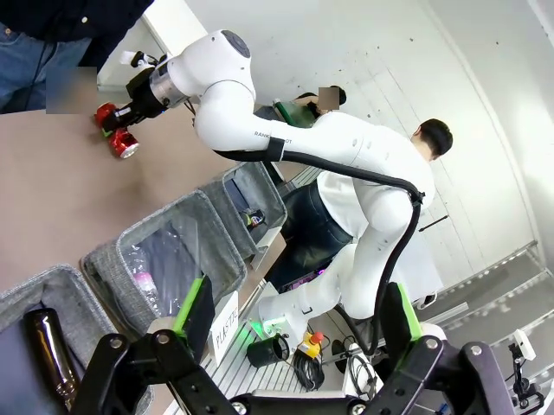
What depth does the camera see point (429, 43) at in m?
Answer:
~2.39 metres
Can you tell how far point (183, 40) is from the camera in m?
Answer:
~1.23 metres
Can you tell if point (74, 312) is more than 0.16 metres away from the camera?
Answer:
Yes
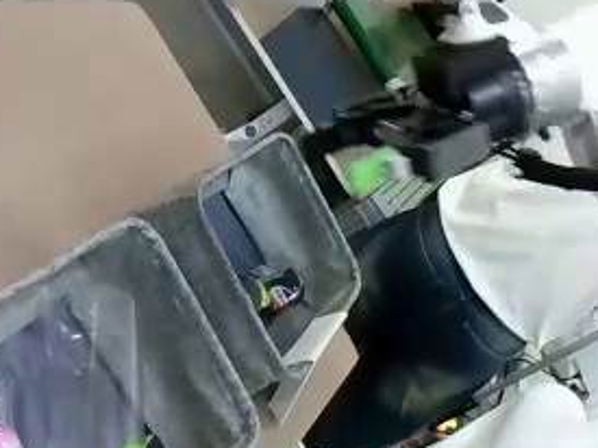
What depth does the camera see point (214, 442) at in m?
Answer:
~0.68 metres
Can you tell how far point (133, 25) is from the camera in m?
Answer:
~1.05 metres
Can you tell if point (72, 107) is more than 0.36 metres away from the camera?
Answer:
Yes
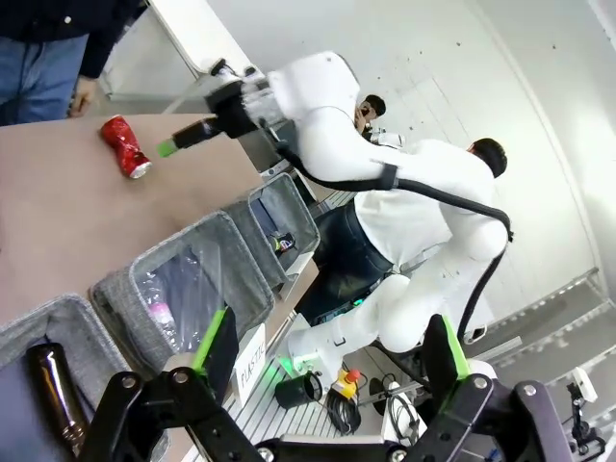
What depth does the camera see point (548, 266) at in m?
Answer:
~2.80 metres
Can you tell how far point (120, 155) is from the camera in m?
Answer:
~0.59 metres
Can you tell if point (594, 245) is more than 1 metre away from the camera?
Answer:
Yes
